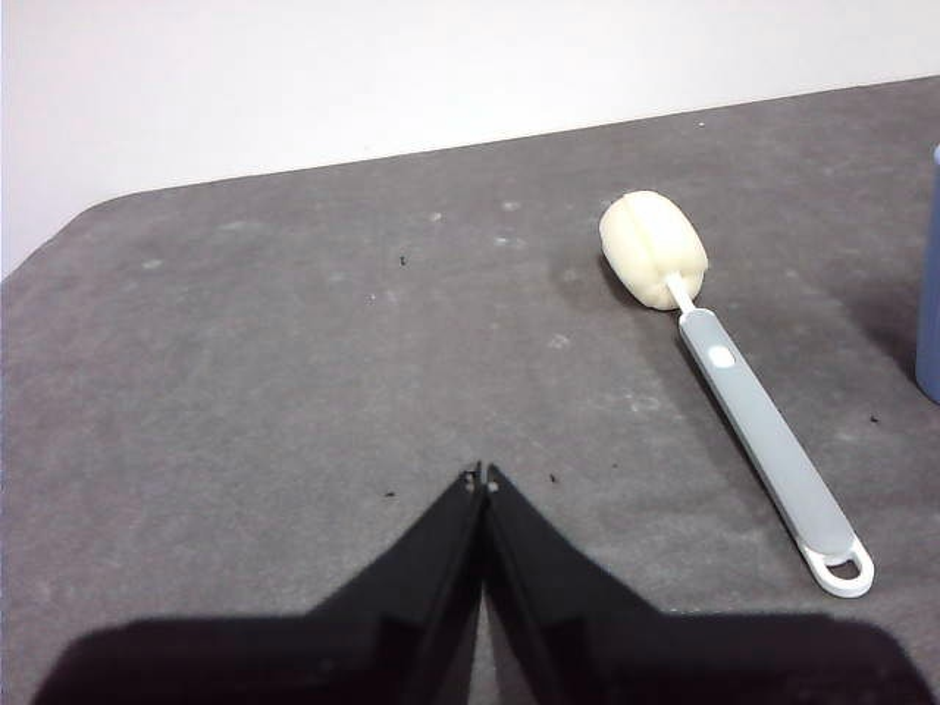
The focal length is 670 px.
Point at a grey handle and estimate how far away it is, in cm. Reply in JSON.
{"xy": [808, 505], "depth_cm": 24.7}
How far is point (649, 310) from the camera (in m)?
0.402
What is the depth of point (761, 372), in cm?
33.7
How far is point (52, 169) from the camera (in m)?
0.702
